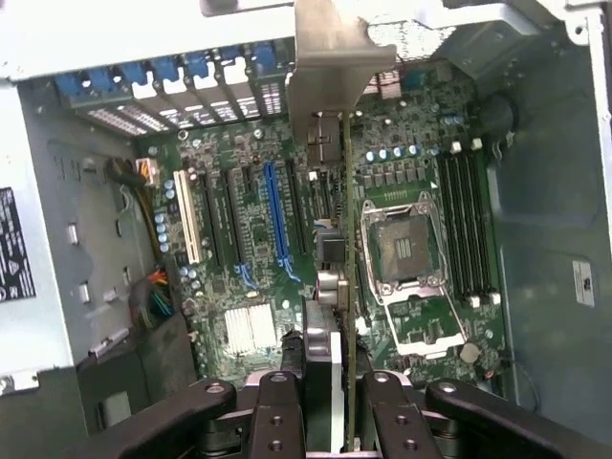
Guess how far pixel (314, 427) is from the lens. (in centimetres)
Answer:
Roughly 11.1 cm.
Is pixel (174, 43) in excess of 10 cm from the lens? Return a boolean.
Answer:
True
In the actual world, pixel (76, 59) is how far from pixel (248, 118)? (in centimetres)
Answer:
Looks like 16.2 cm.
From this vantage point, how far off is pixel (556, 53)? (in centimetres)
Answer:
Approximately 24.0 cm.
